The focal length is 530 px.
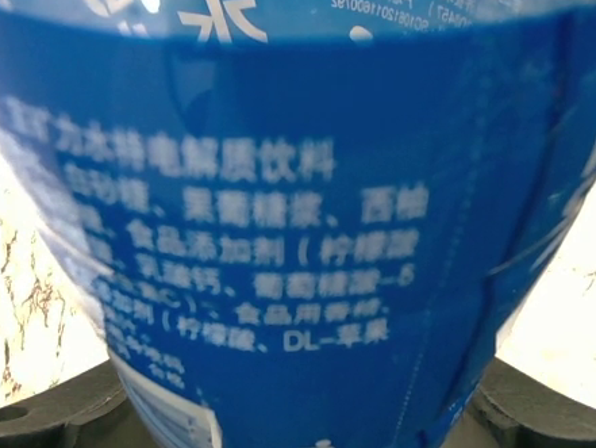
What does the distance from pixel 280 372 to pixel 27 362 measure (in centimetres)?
25.2

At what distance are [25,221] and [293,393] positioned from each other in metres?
0.277

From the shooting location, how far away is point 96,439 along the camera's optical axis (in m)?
0.074

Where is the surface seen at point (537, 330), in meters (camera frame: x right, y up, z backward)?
(0.109, -0.049, -0.232)

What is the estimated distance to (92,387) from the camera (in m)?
0.088

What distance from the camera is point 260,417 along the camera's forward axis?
0.208 ft

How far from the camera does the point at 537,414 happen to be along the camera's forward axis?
7.3 centimetres

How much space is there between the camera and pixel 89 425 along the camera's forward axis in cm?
7.3

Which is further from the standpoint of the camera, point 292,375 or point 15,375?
point 15,375

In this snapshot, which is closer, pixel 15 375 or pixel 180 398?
pixel 180 398

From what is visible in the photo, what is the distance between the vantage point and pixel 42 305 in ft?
0.904

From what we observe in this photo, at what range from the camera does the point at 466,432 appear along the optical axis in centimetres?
8.1

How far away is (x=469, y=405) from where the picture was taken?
0.263ft

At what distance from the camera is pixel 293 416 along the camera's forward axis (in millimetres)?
63

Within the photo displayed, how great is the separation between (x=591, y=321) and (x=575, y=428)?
7.55 inches

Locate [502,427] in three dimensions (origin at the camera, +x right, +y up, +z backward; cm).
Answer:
(2.7, -2.7, -6.7)

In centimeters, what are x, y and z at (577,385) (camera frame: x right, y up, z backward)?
(12.3, -7.1, -22.1)
